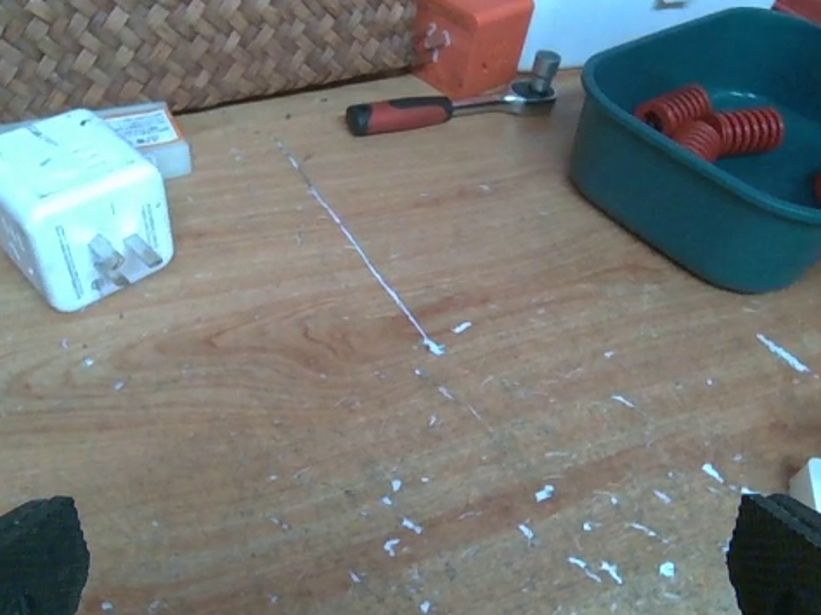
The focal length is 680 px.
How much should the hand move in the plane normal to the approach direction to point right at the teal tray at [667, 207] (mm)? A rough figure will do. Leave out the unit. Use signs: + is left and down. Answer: -131, 37
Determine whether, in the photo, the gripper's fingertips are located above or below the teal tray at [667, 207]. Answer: Below
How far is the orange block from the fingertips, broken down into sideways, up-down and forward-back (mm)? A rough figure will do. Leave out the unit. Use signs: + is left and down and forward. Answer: -40, -37, 373
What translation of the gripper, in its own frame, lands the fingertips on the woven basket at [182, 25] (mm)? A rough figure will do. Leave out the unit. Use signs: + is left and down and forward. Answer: 119, -46, 305
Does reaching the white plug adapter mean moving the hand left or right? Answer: left
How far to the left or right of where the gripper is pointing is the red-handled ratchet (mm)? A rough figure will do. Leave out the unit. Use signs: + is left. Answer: -21
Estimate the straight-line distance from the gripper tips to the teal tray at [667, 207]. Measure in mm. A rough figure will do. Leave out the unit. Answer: 290
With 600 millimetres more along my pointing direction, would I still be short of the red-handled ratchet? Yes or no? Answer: No
